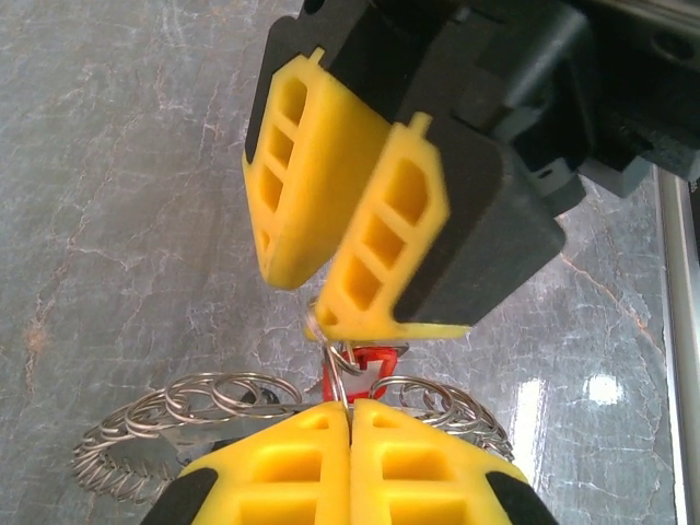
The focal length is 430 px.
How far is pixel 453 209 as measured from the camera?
0.07m

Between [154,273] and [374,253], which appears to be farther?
[154,273]

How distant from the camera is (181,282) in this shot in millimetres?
269

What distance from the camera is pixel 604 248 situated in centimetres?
31.4

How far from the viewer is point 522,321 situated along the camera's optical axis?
0.28 metres

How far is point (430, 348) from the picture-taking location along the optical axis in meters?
0.26

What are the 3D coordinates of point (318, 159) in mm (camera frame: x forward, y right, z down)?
(107, -6, -26)

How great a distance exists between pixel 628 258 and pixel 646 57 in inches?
11.43

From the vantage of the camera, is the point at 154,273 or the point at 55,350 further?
the point at 154,273

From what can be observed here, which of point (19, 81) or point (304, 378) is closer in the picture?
point (304, 378)

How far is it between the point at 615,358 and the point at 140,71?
433 mm

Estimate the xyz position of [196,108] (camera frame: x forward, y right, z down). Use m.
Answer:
(0.358, -0.124, -0.129)

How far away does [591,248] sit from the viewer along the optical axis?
31.3 centimetres

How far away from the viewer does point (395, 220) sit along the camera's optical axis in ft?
0.27

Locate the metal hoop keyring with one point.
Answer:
(340, 375)

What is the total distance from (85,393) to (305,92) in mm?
211

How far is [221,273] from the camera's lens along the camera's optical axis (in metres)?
0.28

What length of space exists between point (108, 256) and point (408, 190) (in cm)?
25.2
